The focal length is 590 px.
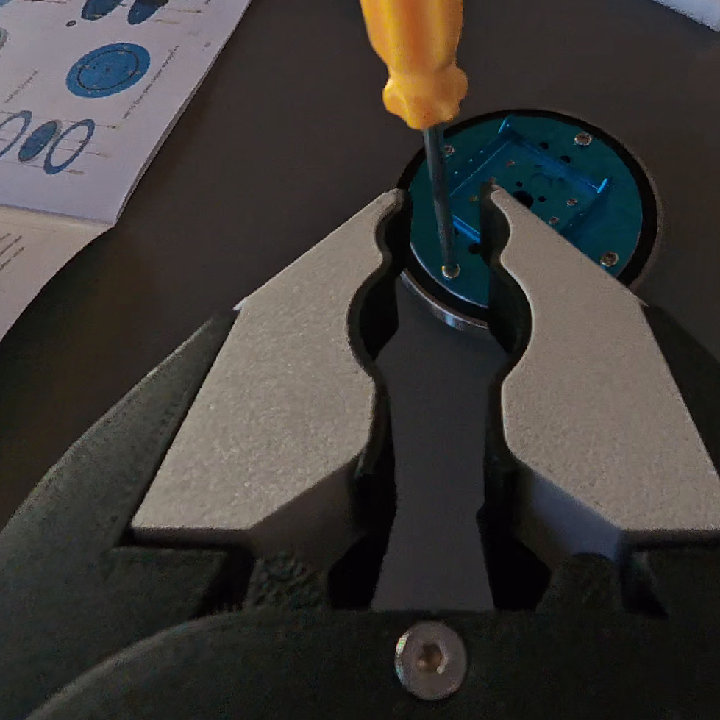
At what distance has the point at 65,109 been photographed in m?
0.28

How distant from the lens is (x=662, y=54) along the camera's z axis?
0.736 ft

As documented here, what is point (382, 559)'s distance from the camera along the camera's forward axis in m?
0.18

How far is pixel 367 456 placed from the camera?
76 mm

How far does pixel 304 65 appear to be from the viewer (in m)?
0.27

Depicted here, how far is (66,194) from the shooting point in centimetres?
25.8
